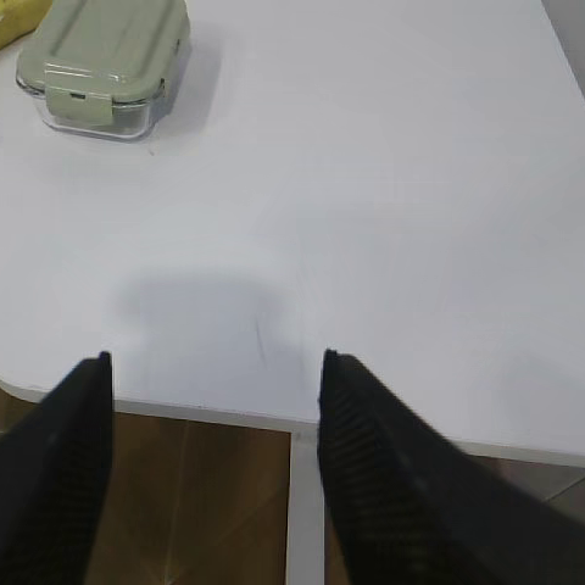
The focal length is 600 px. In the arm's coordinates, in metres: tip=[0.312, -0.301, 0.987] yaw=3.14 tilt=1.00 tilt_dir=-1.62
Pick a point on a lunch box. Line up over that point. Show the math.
Lunch box: pixel (110, 61)
Spot straight below the gripper: (178, 556)
Error right in the picture ≈ -0.057 m
Error up in the picture ≈ 0.316 m
Picture right, in the arm's axes = (cos(yaw), sin(yaw)) = (cos(3.14), sin(3.14)) = (-1.000, 0.002)
Picture up, in the arm's axes = (-sin(yaw), cos(yaw)) = (-0.002, -1.000)
Move = error right × picture right + error up × picture up = -0.057 × (-1.000, 0.002) + 0.316 × (-0.002, -1.000) = (0.056, -0.316) m
New position = tip + move = (0.312, -0.301) + (0.056, -0.316) = (0.368, -0.617) m
Distance to move = √(0.056² + (-0.316)²) = 0.321 m
Already lined up (within 0.02 m)? 0.321 ≥ 0.02, so no
